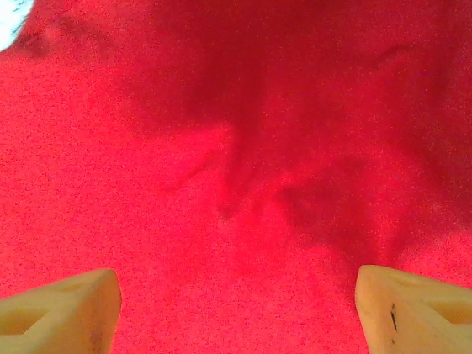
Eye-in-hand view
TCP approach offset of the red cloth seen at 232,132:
7.3 cm
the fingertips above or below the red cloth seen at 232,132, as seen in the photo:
below
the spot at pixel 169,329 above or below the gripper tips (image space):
below
